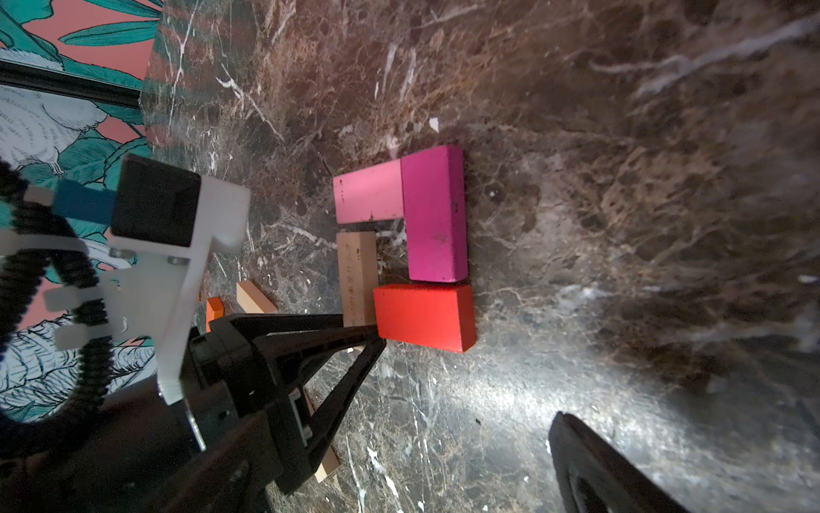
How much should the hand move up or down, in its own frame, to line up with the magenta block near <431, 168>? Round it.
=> 0.06 metres up
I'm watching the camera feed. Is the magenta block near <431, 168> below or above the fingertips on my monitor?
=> above
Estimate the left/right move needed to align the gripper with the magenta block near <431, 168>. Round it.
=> 0.01 metres right
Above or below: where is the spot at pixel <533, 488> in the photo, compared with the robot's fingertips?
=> below
